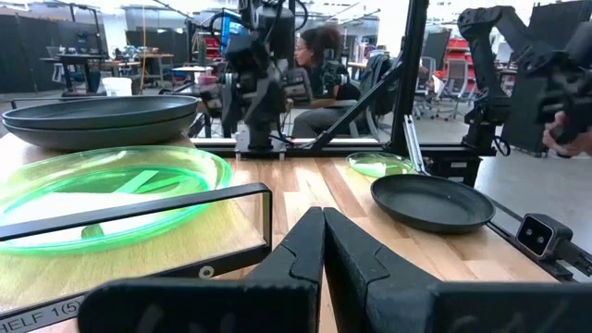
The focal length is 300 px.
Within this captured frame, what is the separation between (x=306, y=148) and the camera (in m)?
0.733

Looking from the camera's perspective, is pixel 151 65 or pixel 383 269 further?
pixel 151 65

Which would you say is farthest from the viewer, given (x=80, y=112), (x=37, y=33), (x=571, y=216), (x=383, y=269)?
(x=37, y=33)

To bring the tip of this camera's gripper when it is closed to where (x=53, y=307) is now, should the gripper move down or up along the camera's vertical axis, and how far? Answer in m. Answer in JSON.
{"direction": "down", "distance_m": 0.040}

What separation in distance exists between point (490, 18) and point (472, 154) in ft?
1.040

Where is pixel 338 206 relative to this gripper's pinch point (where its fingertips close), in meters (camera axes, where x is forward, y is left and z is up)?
(0.400, -0.058, -0.045)

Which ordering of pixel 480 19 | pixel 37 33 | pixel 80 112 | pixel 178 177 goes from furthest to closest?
pixel 37 33 > pixel 480 19 > pixel 80 112 > pixel 178 177

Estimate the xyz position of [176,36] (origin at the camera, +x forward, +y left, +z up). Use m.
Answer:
(4.635, 1.896, 2.066)

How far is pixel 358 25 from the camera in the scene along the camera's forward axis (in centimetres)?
442.8

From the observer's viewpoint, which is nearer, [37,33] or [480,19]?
[480,19]

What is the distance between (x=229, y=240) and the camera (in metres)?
0.166

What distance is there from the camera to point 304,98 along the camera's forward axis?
487 mm

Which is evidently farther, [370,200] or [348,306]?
[370,200]

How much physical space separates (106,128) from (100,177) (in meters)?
0.058

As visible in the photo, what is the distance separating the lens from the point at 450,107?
4014 millimetres

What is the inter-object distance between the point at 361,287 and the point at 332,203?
45.8 cm

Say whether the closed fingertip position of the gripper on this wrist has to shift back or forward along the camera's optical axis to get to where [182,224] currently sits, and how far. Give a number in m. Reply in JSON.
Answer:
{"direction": "forward", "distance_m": 0.066}

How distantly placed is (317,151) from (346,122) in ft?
0.321

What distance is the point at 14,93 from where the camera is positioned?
3.695 m

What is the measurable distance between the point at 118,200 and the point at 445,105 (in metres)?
4.458

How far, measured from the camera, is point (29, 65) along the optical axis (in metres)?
3.715

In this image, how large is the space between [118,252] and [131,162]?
12.3 cm

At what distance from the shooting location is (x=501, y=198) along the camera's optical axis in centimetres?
224.8

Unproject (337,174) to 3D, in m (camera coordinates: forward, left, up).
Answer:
(0.642, -0.084, -0.011)

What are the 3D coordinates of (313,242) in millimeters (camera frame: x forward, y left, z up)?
(75, -4, -18)

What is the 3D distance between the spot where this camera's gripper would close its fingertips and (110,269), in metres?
0.110

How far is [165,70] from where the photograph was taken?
4.670 m
